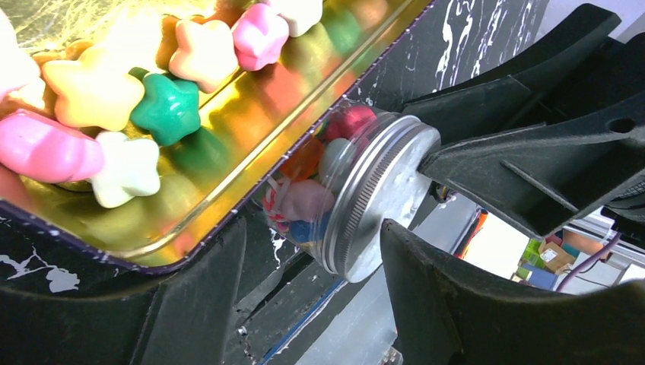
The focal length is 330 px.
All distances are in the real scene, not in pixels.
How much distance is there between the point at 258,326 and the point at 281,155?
191mm

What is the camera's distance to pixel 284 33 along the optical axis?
12.3cm

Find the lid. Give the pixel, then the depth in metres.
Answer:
(383, 194), 0.136 metres

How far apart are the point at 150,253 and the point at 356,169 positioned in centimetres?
7.8

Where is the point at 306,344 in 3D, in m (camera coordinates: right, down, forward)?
(-0.010, 0.158, 0.325)

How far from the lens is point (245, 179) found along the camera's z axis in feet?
0.314

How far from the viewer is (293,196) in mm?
144

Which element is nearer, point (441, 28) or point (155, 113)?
point (155, 113)

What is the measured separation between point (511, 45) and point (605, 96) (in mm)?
347

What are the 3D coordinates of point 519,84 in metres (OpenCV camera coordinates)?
(0.113, -0.056, 0.181)

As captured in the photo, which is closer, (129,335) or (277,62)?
(129,335)

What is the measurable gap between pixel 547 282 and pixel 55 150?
343.7cm

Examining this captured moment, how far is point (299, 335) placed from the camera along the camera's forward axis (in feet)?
0.989

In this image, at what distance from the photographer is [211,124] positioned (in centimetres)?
11.3

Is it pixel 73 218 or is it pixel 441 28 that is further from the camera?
pixel 441 28

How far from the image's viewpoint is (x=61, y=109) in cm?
8.5

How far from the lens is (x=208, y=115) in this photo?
0.116 metres

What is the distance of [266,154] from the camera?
0.329 ft
